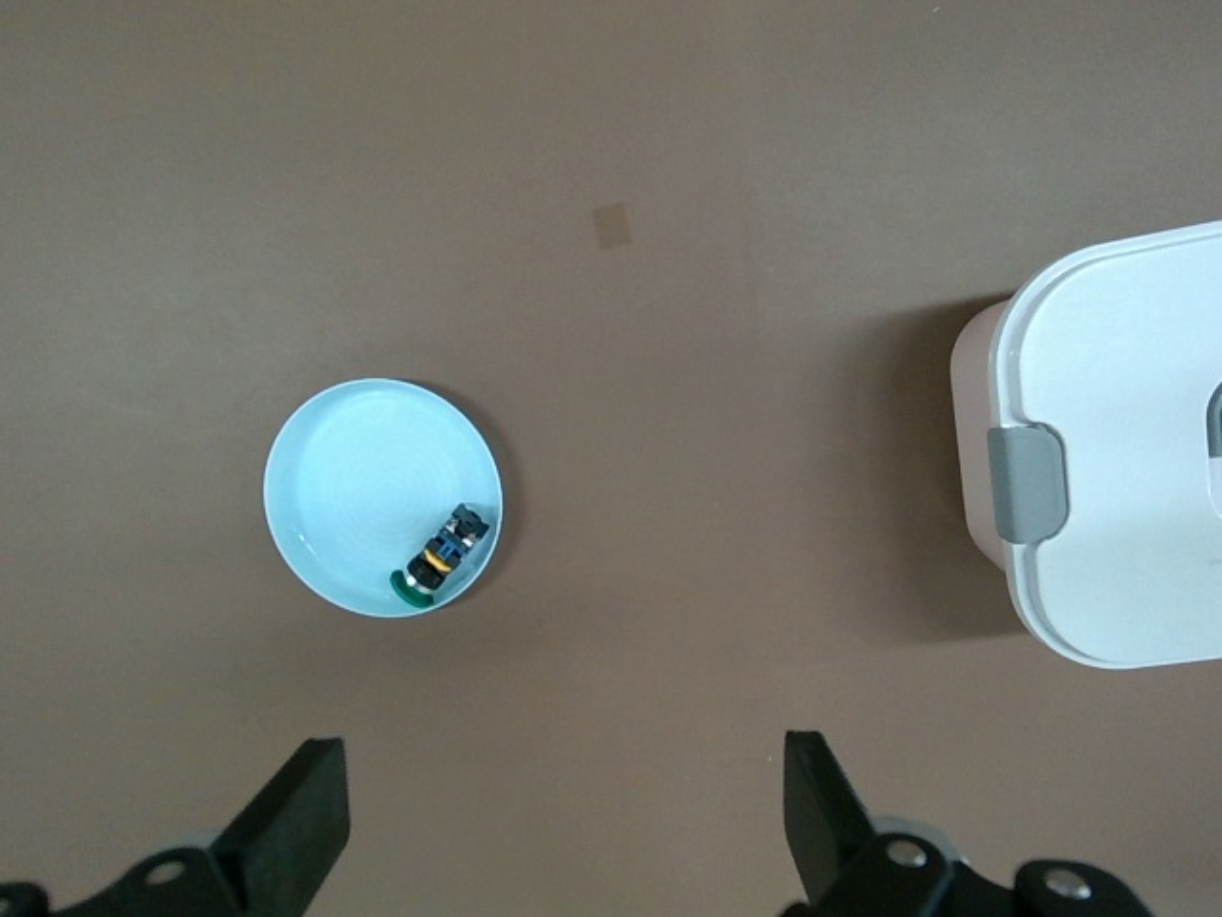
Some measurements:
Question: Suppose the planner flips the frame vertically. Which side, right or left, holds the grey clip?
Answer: right

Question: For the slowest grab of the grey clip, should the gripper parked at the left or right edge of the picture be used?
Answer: left

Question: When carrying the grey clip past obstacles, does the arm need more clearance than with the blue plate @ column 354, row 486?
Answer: no

